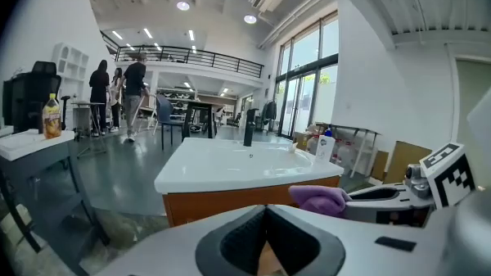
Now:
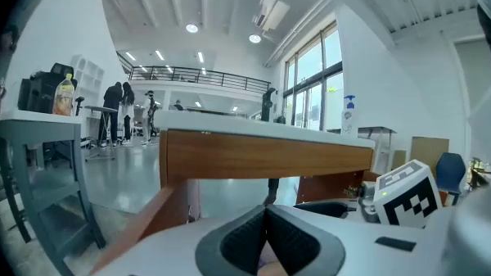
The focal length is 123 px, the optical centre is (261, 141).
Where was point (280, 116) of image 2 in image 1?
[271, 102]
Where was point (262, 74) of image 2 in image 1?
[255, 56]
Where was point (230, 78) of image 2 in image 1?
[221, 58]
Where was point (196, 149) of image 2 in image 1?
[191, 203]
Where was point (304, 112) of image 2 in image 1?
[295, 100]
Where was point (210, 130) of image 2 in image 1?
[199, 192]
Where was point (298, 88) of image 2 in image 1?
[291, 74]
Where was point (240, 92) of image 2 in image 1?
[232, 74]
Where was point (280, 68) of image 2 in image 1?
[274, 51]
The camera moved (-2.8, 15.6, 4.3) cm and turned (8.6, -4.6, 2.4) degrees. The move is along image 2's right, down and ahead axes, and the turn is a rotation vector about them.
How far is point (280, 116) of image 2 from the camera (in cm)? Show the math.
In image 1: (271, 102)
Lens distortion: small
Corrected for the turn = (271, 102) rotated by (-8.6, 4.6, -2.4) degrees = (279, 121)
Parallax in y = 121 − 116 = 5 px, too small to triangulate
Depth ≈ 488.7 cm
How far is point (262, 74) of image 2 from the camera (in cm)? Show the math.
In image 1: (255, 56)
Lens distortion: too large to triangulate
Depth ≈ 637.2 cm
